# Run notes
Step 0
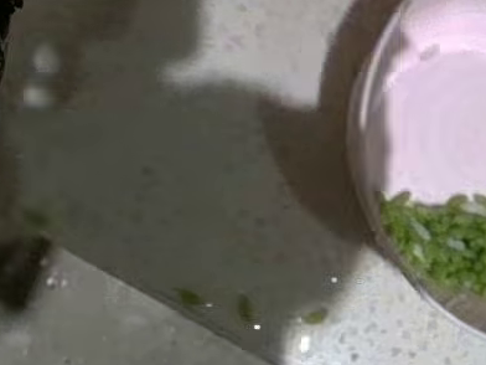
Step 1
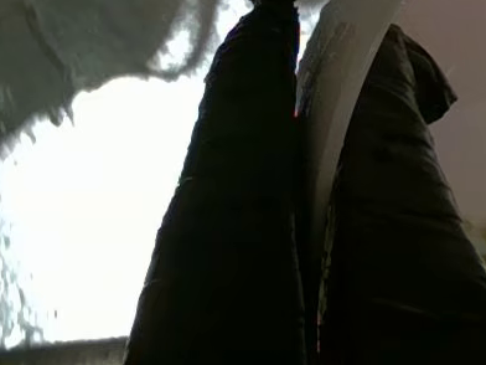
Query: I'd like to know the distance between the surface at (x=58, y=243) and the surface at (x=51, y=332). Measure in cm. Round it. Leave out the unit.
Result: 5
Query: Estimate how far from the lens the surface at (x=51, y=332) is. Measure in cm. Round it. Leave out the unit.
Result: 48
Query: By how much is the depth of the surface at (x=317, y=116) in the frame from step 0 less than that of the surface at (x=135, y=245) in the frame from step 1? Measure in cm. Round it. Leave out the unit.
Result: 18
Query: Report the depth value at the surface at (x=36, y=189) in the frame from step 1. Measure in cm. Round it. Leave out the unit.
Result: 45
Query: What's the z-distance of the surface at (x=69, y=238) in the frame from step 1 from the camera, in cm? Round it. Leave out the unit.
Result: 46
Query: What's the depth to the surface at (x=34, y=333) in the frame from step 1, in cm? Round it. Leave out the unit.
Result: 48
